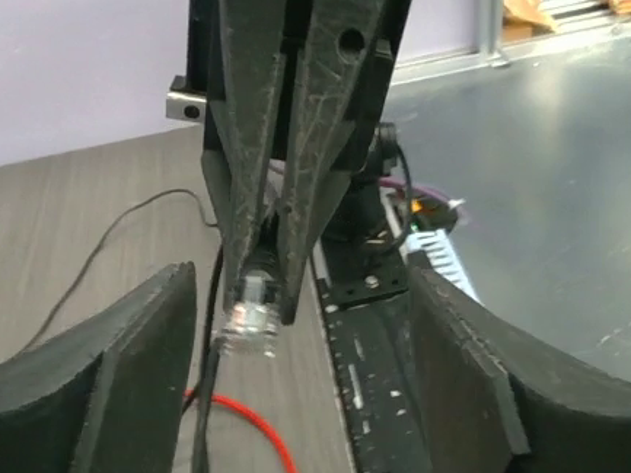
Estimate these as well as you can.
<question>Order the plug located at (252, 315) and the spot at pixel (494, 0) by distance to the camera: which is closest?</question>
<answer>the plug located at (252, 315)</answer>
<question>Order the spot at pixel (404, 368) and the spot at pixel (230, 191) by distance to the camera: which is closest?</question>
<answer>the spot at pixel (230, 191)</answer>
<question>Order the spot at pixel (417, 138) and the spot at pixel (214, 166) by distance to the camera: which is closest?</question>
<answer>the spot at pixel (214, 166)</answer>
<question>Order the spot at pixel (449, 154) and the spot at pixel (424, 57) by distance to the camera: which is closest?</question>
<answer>the spot at pixel (449, 154)</answer>
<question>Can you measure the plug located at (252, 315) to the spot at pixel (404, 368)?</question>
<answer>36.0 cm</answer>
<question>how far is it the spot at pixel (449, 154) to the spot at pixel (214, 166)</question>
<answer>52.1 cm</answer>
